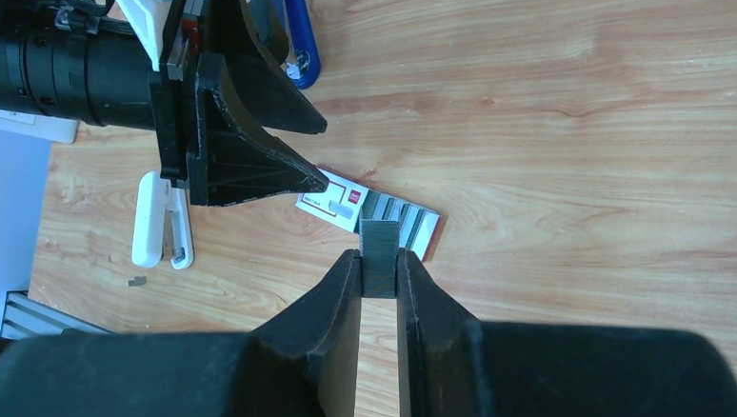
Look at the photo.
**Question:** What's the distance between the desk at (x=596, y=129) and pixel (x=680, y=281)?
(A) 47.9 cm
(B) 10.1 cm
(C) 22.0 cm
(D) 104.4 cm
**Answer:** B

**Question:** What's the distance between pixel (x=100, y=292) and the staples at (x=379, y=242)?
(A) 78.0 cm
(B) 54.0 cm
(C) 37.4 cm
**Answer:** B

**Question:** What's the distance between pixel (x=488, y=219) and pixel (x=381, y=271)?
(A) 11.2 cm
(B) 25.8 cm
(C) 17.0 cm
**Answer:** C

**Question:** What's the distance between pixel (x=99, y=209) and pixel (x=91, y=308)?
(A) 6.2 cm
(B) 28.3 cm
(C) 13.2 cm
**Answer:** C

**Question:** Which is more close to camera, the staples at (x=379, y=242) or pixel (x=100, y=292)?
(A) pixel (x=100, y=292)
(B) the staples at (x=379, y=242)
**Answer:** B

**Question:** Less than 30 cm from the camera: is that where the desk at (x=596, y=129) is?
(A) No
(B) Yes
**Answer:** B

